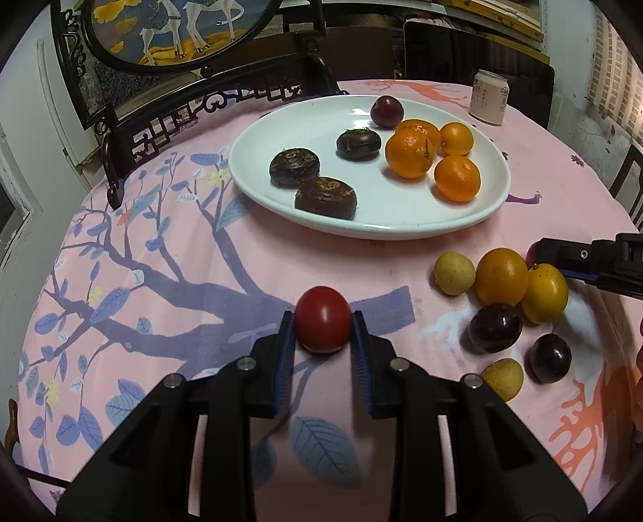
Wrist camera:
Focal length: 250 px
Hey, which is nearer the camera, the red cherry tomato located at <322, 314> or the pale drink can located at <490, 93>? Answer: Going with the red cherry tomato.
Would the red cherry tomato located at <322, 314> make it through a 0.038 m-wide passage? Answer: yes
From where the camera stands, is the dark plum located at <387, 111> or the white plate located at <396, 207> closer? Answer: Should be the white plate.
